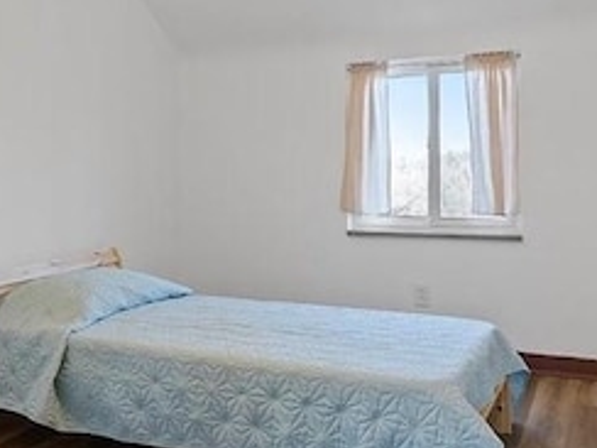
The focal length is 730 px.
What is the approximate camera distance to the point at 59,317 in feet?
10.4

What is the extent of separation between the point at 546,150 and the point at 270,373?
248cm

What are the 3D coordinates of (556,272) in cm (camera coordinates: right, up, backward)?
(146, -27, -447)

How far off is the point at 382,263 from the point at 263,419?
7.16ft

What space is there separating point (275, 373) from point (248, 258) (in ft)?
7.96

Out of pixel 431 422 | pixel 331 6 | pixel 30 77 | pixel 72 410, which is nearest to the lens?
pixel 431 422

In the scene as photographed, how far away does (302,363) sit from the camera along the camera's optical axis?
9.13ft

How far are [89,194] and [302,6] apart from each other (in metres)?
1.78

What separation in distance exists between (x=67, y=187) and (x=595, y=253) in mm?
3039

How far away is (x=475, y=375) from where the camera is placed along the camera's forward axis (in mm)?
2887

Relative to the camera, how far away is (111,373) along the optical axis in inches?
117

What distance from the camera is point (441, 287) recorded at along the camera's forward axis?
4677mm

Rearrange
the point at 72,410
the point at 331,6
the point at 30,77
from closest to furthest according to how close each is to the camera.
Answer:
the point at 72,410
the point at 30,77
the point at 331,6

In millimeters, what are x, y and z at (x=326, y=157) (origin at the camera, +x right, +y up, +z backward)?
(166, 452, -4900)

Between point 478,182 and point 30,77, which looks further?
point 478,182

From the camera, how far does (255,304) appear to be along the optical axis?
12.2ft

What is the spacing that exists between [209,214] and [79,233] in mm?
1252

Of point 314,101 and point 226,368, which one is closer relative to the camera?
point 226,368

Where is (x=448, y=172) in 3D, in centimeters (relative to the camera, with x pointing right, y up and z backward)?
(91, 33, -466)

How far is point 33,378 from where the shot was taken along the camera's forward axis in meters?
3.10

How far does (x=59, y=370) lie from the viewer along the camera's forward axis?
3.05 m

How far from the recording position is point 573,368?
4466 millimetres
